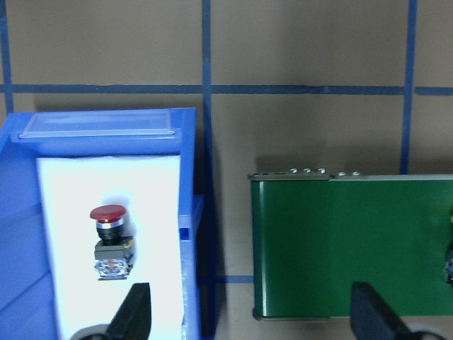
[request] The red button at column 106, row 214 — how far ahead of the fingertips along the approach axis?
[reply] 184 millimetres
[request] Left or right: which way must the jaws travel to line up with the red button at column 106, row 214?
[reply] left
